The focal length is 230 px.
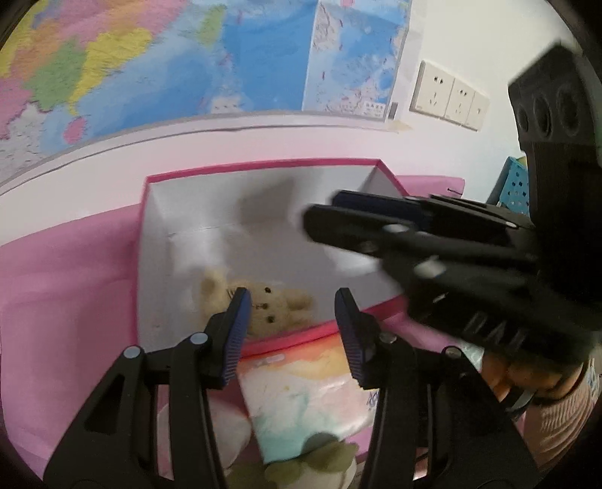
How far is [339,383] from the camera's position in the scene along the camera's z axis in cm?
14.3

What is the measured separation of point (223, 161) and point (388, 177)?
207 mm

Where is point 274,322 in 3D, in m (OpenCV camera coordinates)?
(-0.016, 0.077, 0.198)

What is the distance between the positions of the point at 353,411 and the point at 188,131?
305 mm

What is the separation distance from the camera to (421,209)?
110mm

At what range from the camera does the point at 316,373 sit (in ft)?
0.48

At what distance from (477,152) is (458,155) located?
93 mm

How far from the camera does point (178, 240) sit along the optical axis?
0.878 feet

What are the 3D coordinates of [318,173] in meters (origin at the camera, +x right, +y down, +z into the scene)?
(0.032, -0.075, 0.269)

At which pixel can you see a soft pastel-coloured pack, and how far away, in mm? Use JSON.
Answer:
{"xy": [301, 395], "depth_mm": 134}

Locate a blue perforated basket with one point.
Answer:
[514,181]

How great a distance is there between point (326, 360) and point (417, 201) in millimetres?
129

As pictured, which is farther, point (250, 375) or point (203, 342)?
point (250, 375)

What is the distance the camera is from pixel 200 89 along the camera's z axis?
0.625ft

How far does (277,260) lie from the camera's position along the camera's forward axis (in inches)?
10.77

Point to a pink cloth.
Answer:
(67, 286)

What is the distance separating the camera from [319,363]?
0.15 metres

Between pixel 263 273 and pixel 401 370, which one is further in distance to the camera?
pixel 263 273

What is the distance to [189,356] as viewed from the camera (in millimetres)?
64

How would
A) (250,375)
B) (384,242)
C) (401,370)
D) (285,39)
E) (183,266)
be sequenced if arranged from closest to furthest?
(401,370) < (384,242) < (250,375) < (285,39) < (183,266)

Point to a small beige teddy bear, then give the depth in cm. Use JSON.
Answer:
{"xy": [271, 306], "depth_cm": 20.5}
